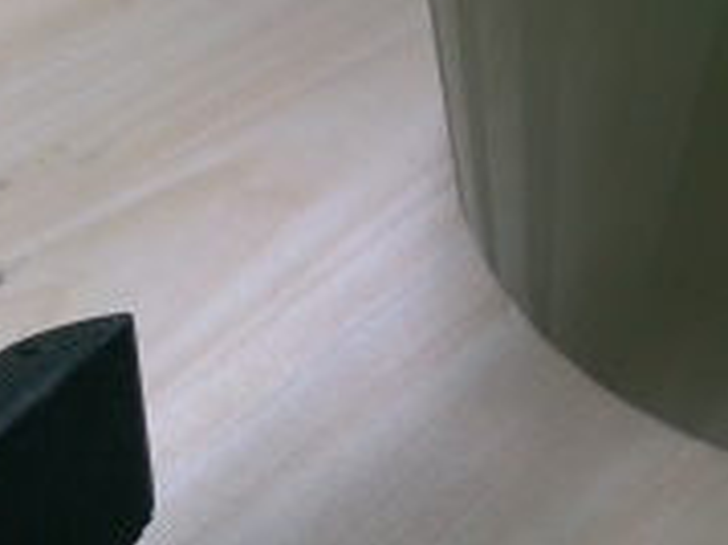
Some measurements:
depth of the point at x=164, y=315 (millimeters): 183
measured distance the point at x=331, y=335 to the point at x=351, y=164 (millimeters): 43
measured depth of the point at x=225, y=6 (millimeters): 232
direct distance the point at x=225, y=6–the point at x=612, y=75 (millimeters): 154
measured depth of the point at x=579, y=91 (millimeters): 105
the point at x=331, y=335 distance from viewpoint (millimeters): 177
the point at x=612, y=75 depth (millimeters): 98
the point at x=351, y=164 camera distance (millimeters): 200
